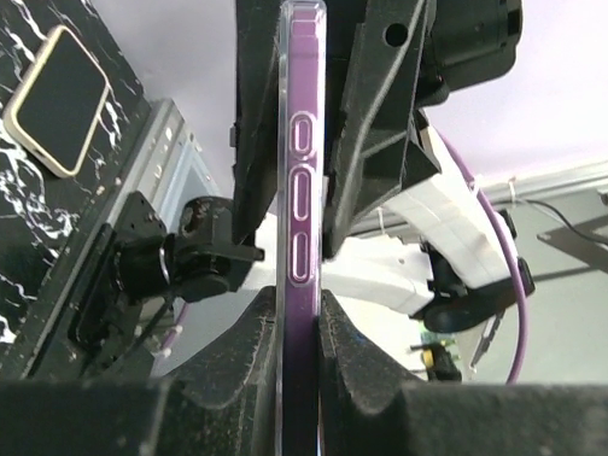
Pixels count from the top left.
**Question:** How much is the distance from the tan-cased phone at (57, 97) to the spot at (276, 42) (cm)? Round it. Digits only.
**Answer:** 35

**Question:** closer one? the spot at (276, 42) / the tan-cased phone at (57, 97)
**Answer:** spot at (276, 42)

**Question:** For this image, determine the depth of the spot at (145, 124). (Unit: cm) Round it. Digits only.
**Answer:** 61

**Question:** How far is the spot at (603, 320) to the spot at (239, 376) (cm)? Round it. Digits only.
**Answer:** 288

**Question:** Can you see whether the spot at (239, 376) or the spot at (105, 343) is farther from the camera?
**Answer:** spot at (105, 343)

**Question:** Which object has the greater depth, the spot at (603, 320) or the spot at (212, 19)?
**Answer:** spot at (603, 320)

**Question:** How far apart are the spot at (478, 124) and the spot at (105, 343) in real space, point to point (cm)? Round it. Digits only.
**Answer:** 56

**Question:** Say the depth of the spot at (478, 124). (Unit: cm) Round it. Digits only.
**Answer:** 68

